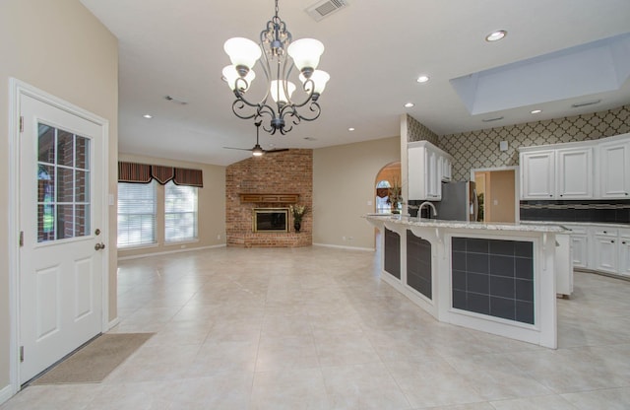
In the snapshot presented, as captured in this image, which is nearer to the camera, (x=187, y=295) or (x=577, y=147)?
(x=187, y=295)

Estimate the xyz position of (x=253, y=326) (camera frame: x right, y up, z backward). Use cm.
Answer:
(-62, -123, -279)

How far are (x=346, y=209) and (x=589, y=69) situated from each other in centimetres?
521

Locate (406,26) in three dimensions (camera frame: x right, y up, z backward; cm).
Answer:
(84, 165, -255)

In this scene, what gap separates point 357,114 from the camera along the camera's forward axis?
5.04 meters

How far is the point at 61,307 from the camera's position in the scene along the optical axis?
214 cm

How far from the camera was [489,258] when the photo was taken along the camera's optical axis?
259 centimetres

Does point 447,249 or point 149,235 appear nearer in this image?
point 447,249

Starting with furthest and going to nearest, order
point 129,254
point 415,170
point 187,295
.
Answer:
point 129,254 → point 415,170 → point 187,295

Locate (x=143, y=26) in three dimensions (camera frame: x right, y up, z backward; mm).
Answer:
(-1581, 1644, -2535)

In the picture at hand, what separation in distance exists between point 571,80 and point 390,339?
4.73 m

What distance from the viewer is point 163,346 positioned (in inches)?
94.3

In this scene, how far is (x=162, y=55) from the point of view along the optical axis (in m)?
3.00

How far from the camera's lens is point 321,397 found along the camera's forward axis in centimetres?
174

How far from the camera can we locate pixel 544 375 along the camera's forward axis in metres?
1.97

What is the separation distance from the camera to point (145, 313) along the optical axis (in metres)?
3.12

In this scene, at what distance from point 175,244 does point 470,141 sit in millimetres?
7573

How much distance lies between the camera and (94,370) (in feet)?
6.67

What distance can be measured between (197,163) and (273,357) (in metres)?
6.66

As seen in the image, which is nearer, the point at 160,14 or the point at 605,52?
the point at 160,14

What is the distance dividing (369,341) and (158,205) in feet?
21.0

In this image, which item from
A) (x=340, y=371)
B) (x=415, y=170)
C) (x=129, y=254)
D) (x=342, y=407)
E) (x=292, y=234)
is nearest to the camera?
(x=342, y=407)

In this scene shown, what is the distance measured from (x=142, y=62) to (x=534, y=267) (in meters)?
4.49
